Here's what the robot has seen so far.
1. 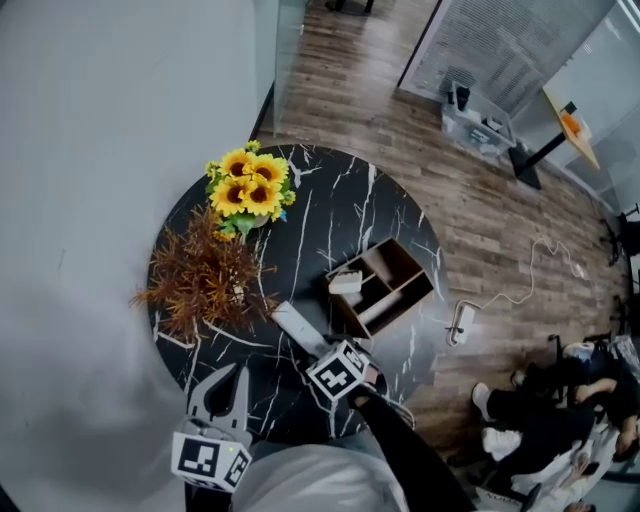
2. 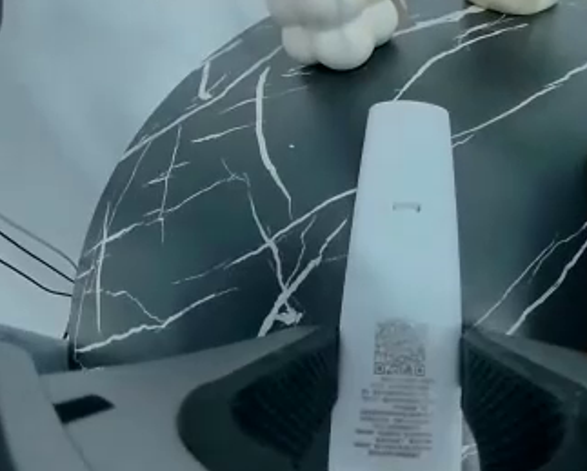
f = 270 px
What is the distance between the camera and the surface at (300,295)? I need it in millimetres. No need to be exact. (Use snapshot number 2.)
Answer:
152 millimetres
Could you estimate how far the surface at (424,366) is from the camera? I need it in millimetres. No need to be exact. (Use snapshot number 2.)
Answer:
87 millimetres
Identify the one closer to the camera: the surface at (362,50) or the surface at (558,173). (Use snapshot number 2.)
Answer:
The surface at (558,173)
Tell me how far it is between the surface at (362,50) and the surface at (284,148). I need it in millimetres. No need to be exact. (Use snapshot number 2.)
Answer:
102 millimetres
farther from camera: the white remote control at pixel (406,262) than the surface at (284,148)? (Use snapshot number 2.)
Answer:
No
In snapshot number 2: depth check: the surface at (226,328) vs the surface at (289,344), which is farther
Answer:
The surface at (226,328)
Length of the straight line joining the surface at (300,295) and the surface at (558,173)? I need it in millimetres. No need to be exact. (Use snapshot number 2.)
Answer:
165 millimetres
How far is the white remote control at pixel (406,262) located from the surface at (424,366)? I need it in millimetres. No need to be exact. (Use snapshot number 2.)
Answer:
39 millimetres
